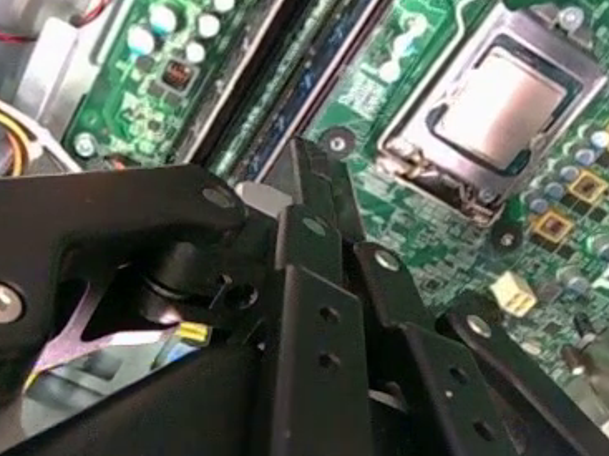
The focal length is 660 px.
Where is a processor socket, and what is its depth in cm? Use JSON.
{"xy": [501, 95], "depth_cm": 21.0}
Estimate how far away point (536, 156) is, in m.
0.221
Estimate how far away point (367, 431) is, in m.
0.076
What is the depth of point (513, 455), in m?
0.085
